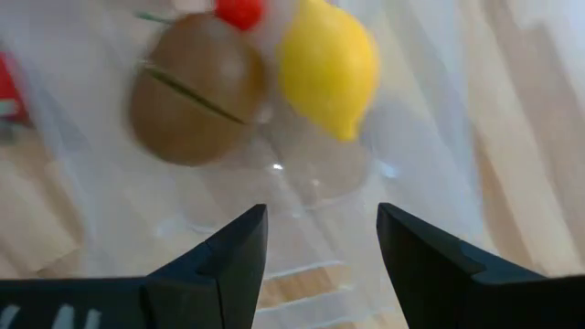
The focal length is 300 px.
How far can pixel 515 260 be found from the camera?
7.81 inches

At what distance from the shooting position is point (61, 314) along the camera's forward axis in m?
0.036

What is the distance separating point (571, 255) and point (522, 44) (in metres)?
0.148

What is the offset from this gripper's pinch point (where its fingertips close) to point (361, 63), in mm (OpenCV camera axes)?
(16, -60, 14)

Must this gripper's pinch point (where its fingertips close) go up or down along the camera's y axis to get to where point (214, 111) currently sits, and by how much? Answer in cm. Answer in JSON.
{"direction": "up", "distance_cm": 4.0}

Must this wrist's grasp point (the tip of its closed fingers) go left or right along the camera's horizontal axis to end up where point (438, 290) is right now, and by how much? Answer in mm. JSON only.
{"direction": "right", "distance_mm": 22}

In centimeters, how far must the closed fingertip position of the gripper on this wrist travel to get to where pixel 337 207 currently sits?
7.8

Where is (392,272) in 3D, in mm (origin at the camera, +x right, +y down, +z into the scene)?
(30, 34, 93)

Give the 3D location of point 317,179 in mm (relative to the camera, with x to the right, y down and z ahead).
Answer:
(12, 9, 182)

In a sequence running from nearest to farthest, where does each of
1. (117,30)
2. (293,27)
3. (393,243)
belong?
(393,243) < (293,27) < (117,30)

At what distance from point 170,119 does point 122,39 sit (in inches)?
2.80

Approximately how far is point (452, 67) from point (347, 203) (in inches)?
3.89

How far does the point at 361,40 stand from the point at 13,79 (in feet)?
0.586

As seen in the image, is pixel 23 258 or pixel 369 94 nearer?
pixel 369 94

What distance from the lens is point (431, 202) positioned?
0.611ft

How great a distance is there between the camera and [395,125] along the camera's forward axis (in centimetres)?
17.4

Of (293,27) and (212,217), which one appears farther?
(212,217)

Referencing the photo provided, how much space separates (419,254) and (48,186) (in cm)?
20.3

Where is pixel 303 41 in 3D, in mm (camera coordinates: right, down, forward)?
(2, -51, 123)

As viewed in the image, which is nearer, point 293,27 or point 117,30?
point 293,27

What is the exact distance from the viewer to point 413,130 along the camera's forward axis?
0.175 meters

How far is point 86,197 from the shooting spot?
0.577 feet

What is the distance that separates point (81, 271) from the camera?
0.615ft

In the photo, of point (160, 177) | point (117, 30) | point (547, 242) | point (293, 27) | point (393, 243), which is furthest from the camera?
point (547, 242)

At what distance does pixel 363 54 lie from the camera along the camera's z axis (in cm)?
12.3

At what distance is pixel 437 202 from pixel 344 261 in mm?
71

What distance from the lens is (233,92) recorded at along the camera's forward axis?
0.399 feet
